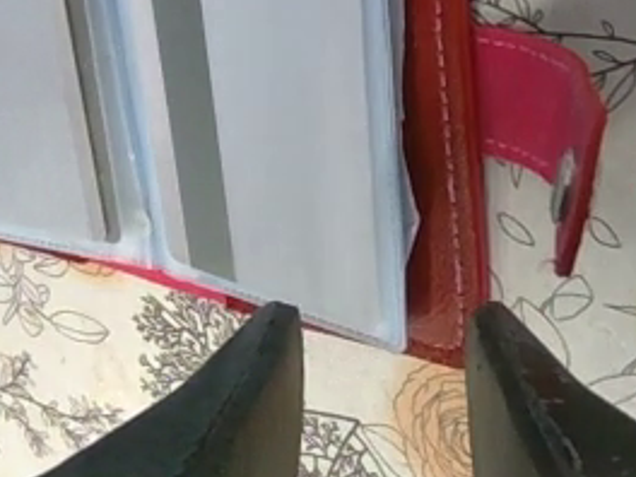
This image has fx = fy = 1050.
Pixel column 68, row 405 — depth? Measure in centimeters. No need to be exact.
Approximately 28 centimeters
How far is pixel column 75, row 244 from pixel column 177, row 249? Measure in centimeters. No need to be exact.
Approximately 3 centimeters
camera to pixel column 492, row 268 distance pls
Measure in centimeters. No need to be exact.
Approximately 18 centimeters
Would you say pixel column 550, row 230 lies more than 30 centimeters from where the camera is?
No
